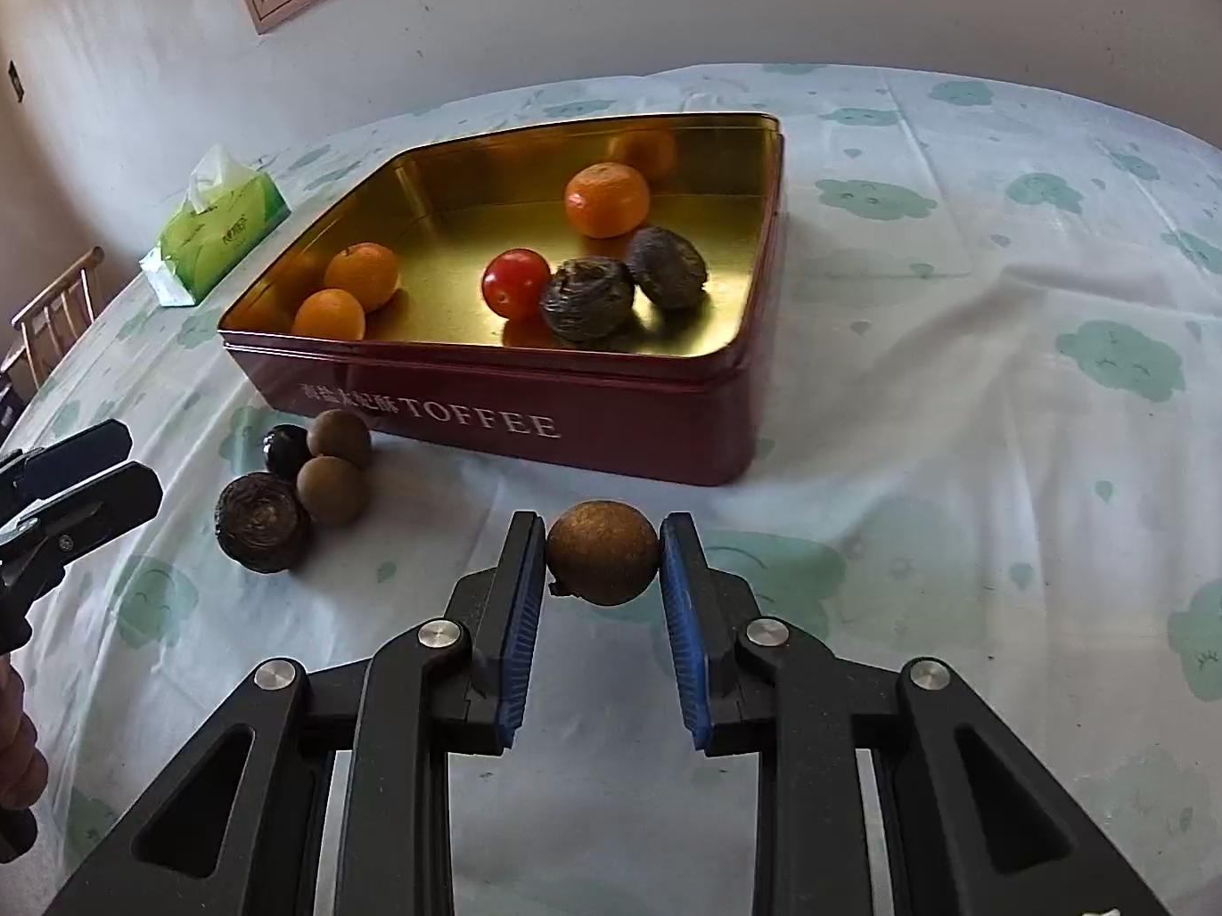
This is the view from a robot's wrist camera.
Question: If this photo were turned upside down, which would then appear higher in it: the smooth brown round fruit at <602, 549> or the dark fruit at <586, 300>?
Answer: the smooth brown round fruit

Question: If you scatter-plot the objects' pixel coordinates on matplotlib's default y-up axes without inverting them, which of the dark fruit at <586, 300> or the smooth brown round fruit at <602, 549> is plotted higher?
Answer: the smooth brown round fruit

